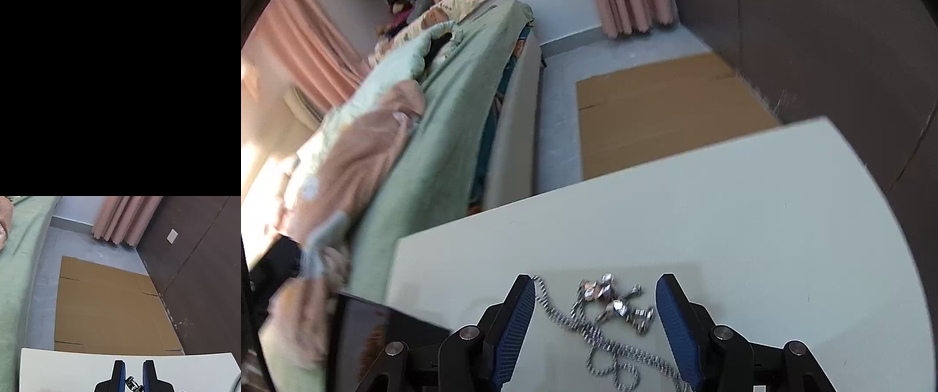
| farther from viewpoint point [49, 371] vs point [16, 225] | point [16, 225] |
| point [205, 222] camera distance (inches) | 40.3 |
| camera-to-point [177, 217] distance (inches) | 50.6 |
